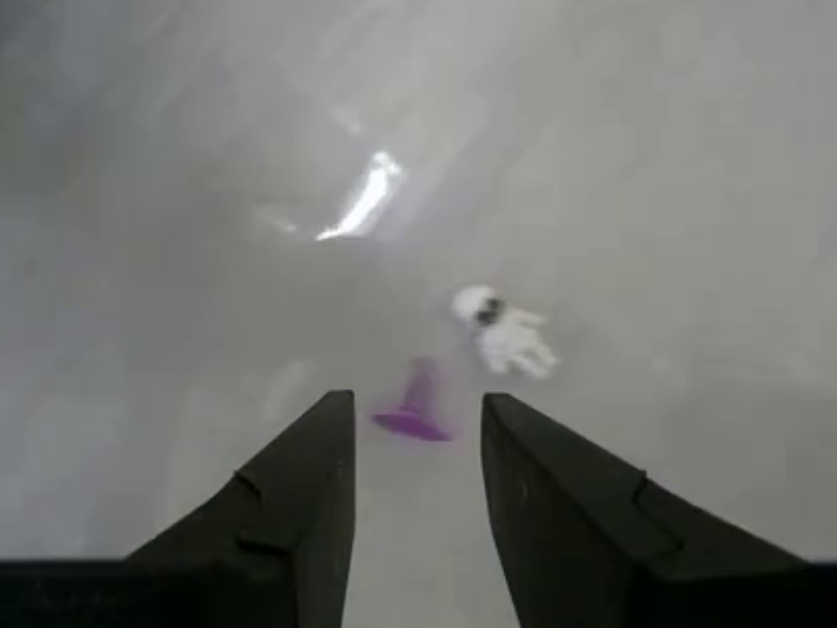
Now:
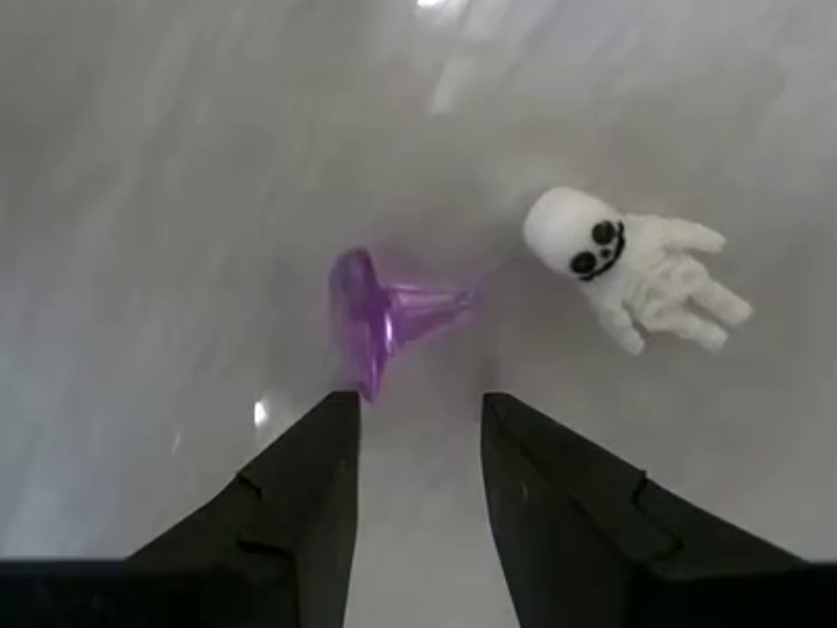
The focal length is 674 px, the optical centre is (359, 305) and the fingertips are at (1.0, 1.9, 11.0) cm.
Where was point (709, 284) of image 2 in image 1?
[538, 343]
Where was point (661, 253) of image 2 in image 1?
[516, 322]
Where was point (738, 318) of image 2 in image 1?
[551, 363]
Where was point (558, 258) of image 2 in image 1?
[470, 314]
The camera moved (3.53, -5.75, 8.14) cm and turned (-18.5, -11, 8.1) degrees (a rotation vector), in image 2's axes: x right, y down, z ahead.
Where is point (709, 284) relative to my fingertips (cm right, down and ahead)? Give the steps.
Same point in image 1: (538, 343)
Lens distortion: small
Without the rotation = (538, 343) rotated by (18.5, 11, -8.1) degrees = (685, 76)
Disparity in y = 76 − 284 = -208 px
Pixels from centre = 76 − 305 = -229 px
Depth = (focal length × move down − pixels from centre × move ahead) / disparity = (674 × (-5.75) − (-229) × 8.14) / (-208) = (-3875.5 − (-1864.06)) / (-208) = -2011.44 / (-208) = 9.7 cm
Right of the camera = (x − centre x) × depth / focal length = (709 − 359) × 9.7 / 674 = 5.0 cm
Down from the camera = (y − centre y) × depth / focal length = (284 − 305) × 9.7 / 674 = -0.3 cm
Offset = (right, down, depth) − fingertips = (5.0, -0.3, 9.7) − (1.0, 1.9, 11.0) = (4.0, -2.2, -1.3) cm
Would the fingertips close on that exact spot? no
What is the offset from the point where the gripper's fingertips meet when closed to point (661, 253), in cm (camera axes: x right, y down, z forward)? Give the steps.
Same point in image 1: (516, 322)
Lens distortion: small
Without the rotation = (516, 322) rotated by (18.5, 11, -8.1) degrees = (658, 56)
Disparity in y = 56 − 253 = -197 px
Pixels from centre = 56 − 305 = -249 px
Depth = (focal length × move down − pixels from centre × move ahead) / disparity = (674 × (-5.75) − (-249) × 8.14) / (-197) = (-3875.5 − (-2026.86)) / (-197) = -1848.64 / (-197) = 9.4 cm
Right of the camera = (x − centre x) × depth / focal length = (661 − 359) × 9.4 / 674 = 4.2 cm
Down from the camera = (y − centre y) × depth / focal length = (253 − 305) × 9.4 / 674 = -0.7 cm
Offset = (right, down, depth) − fingertips = (4.2, -0.7, 9.4) − (1.0, 1.9, 11.0) = (3.2, -2.6, -1.6) cm
Would the fingertips close on that exact spot? no
